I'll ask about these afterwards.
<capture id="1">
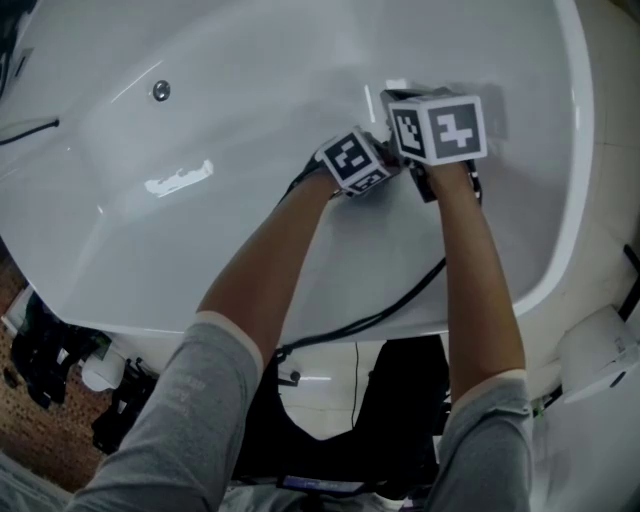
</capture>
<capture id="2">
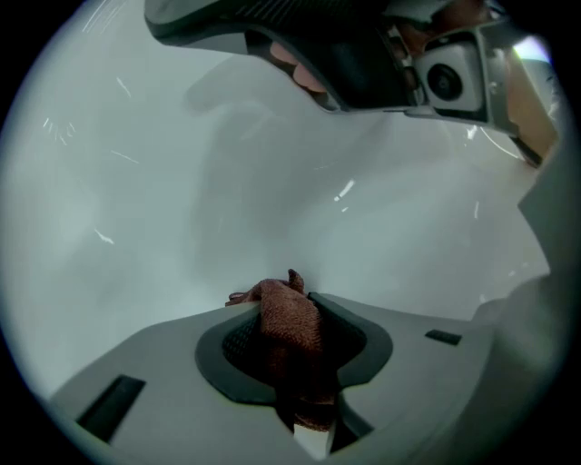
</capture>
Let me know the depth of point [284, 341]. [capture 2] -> Approximately 67 millimetres.
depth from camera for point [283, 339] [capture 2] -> Approximately 67 millimetres.
